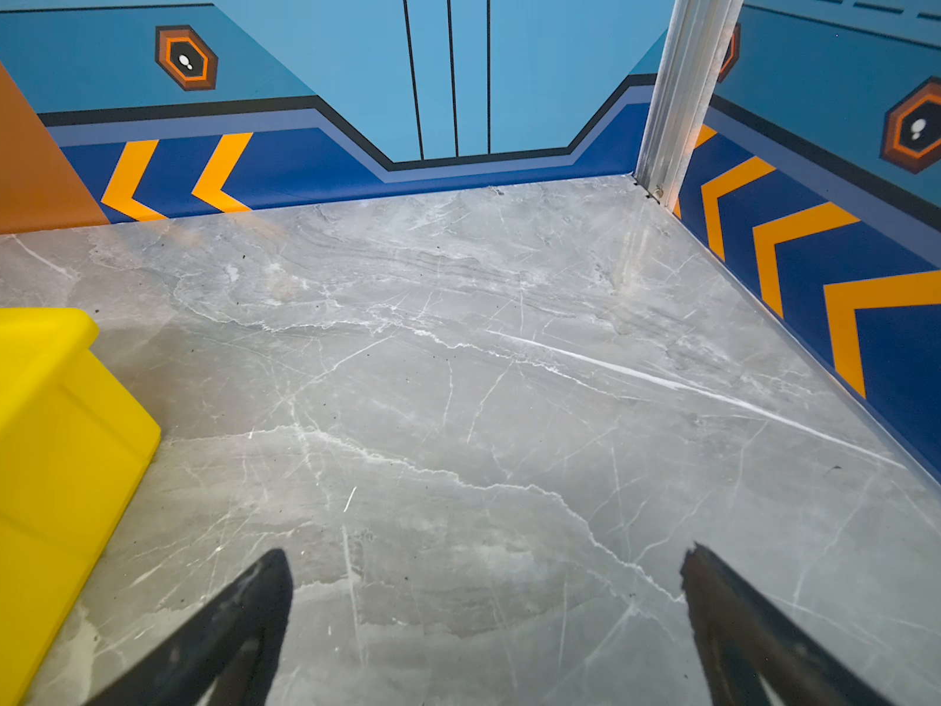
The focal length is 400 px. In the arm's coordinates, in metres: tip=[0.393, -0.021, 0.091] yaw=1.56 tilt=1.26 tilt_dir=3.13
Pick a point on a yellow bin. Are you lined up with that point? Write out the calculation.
Yellow bin: pixel (47, 439)
Going straight down, the gripper lands at: (486, 645)
Offset right in the image ≈ -0.163 m
Offset up in the image ≈ 0.050 m
Image right, in the arm's axes = (cos(yaw), sin(yaw)) = (cos(1.56), sin(1.56)) = (0.011, 1.000)
Image up, in the arm's axes = (-sin(yaw), cos(yaw)) = (-1.000, 0.011)
Move = offset right · image right + offset up · image up = -0.163 · (0.011, 1.000) + 0.050 · (-1.000, 0.011) = (-0.052, -0.162) m
Goal = tip + move = (0.393, -0.021) + (-0.052, -0.162) = (0.341, -0.183) m
Distance to move = √((-0.052)² + (-0.162)²) = 0.170 m
Lined up (within 0.02 m)? 0.170 ≥ 0.02, so no
